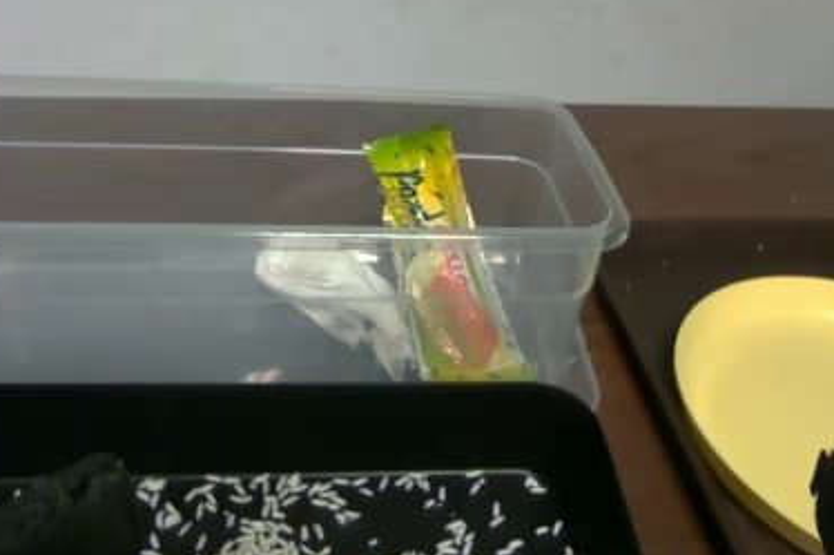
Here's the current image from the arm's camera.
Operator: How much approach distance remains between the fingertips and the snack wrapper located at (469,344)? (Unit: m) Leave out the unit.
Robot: 0.170
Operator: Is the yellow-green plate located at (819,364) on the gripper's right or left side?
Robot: right
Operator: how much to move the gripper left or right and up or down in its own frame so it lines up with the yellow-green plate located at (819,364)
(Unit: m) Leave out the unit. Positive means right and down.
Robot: [0.176, 0.149]
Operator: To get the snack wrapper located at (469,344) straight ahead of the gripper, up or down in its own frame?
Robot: down
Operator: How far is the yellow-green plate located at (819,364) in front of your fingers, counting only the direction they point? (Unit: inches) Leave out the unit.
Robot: 9.0
